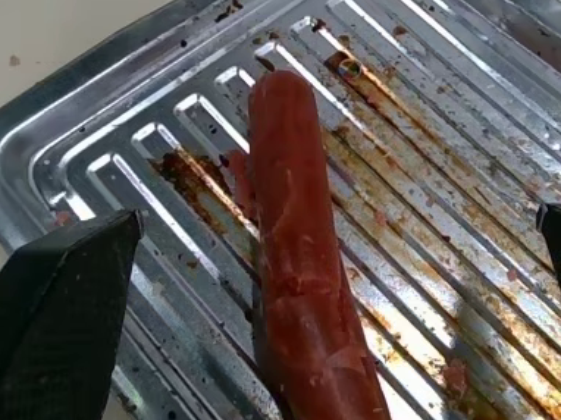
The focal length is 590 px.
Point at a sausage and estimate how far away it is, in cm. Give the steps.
Position in the image: (315, 359)
Edges: (260, 312), (350, 290)
Size in the image = sqrt((350 - 260)^2 + (312 - 290)^2) = 93 px
Physical size ≈ 1.8 cm
Depth = focal length * physical size / size in the image = 590 * 1.8 / 93 = 11.4 cm
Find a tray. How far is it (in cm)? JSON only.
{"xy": [475, 99], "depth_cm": 14.7}
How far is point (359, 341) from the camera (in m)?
0.11
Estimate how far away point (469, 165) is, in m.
0.14
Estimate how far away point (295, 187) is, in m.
0.12
